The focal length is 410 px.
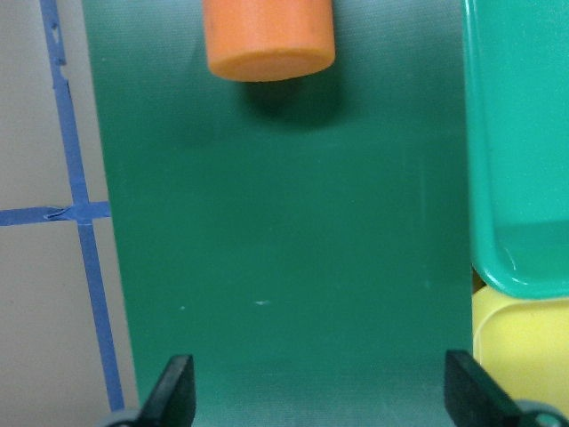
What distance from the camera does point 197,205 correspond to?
0.569ft

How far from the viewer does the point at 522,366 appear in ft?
0.792

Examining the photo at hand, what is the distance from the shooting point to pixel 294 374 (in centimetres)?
18.0

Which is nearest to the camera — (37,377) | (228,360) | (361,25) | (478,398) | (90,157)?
(478,398)

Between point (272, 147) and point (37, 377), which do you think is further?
point (37, 377)

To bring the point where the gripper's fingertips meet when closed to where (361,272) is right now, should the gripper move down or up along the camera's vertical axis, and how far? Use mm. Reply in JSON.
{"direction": "up", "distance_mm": 33}

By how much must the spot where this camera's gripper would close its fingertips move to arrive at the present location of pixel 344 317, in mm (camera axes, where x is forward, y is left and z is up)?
(15, -13, 14)

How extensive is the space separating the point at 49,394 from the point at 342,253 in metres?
0.233

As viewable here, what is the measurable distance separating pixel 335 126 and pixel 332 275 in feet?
0.200

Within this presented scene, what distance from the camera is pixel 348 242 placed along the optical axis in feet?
0.560

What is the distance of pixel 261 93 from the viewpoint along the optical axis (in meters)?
0.165

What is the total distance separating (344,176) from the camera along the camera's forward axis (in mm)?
167

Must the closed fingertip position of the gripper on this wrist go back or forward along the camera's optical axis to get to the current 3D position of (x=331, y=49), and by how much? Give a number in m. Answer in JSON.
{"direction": "back", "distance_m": 0.023}

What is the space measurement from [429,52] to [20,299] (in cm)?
27.8

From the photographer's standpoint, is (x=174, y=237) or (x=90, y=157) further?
(x=90, y=157)

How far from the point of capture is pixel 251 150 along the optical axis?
169 mm

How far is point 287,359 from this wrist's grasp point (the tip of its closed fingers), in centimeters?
2.3

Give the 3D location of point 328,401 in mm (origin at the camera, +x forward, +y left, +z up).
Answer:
(180, -18, -82)

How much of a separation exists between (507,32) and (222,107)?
6.24 inches

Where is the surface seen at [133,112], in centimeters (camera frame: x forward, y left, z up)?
(17.1, 6.3, 4.2)

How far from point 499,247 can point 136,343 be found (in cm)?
18.5

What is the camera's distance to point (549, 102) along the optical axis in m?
0.218

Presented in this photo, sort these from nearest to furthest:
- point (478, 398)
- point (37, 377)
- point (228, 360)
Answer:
point (478, 398) → point (228, 360) → point (37, 377)

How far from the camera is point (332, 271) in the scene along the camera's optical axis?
0.567 ft

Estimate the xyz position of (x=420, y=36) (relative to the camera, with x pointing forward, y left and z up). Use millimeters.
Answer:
(159, -52, 68)

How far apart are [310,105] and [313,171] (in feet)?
0.086

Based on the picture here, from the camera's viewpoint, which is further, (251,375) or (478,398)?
(251,375)
